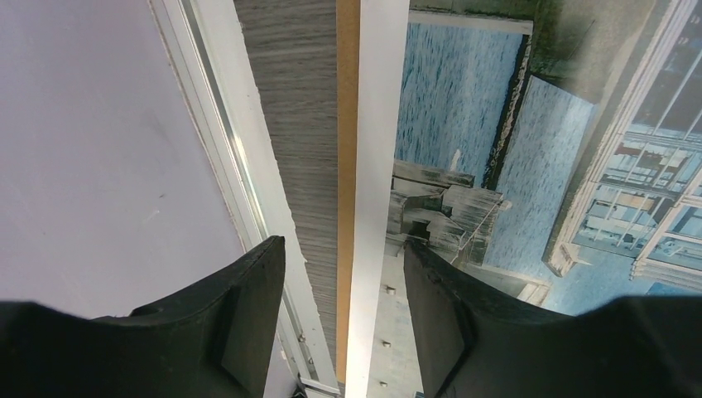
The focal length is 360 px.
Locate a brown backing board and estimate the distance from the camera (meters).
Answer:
(348, 125), 0.128 meters

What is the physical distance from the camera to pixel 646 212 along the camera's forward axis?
4.25 inches

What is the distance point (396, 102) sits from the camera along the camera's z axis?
11.6 centimetres

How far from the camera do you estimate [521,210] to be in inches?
4.84

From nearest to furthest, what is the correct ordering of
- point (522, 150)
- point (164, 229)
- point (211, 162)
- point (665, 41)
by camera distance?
point (665, 41) < point (522, 150) < point (164, 229) < point (211, 162)

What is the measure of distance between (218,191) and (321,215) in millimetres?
122

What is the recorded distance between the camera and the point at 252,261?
0.110 metres

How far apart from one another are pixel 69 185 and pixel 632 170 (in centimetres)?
22.3

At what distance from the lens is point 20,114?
0.146 m

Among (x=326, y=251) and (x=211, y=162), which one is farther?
(x=211, y=162)

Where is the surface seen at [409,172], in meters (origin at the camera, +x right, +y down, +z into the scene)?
(0.021, -0.011, 0.130)

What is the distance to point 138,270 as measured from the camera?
0.204m

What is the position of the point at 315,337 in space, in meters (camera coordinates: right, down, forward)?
(-0.025, 0.100, 0.261)

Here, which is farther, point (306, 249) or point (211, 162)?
point (211, 162)

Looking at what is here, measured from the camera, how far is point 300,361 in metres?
0.295

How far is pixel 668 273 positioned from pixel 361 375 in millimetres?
165

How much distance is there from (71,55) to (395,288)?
0.596 feet

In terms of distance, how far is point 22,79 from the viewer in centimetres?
14.5

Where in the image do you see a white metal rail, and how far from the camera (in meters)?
(233, 125), 0.177 meters

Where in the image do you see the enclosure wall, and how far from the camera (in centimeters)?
(91, 148), 17.3 centimeters
